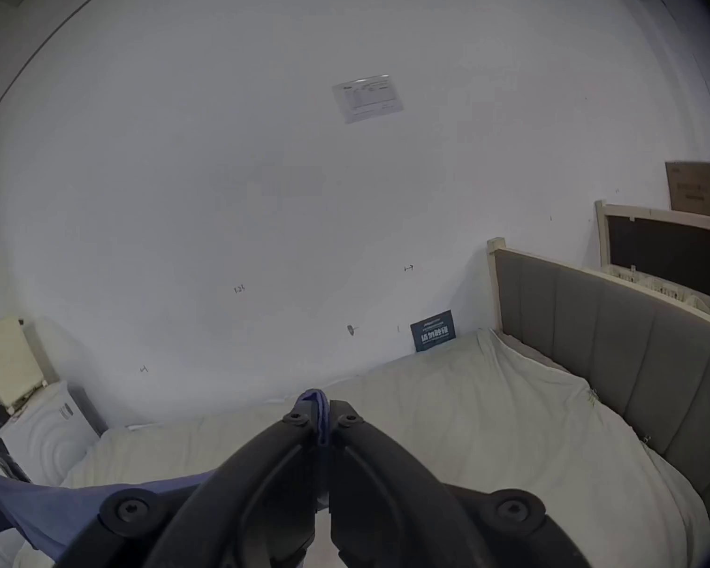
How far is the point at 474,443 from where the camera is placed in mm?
524

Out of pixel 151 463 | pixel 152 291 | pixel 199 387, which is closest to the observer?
pixel 151 463

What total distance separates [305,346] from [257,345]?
188mm

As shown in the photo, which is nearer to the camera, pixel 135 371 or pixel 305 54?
pixel 305 54

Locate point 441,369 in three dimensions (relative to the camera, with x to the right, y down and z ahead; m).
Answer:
(0.300, 0.287, 0.854)

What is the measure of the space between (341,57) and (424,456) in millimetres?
1283

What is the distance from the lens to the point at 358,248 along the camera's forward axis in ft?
3.054

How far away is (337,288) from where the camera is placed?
95.4 cm

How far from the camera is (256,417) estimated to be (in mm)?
861

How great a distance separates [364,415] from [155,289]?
3.023ft

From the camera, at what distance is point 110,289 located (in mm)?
835

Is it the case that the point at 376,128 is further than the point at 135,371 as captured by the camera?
No

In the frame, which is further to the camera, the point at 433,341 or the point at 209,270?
the point at 433,341

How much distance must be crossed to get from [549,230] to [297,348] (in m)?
1.216

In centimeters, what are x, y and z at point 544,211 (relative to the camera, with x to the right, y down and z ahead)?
(85.5, -32.1, 98.6)

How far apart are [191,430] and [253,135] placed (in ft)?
3.828

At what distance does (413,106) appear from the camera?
2.744 ft

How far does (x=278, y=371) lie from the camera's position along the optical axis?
997 millimetres

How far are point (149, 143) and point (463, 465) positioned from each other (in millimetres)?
1436

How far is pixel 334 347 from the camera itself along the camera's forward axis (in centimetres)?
100.3

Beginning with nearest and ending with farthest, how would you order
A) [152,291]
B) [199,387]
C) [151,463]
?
[151,463] < [152,291] < [199,387]

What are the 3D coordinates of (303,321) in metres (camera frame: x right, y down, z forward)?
(-0.188, 0.138, 0.966)

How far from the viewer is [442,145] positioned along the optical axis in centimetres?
88.1
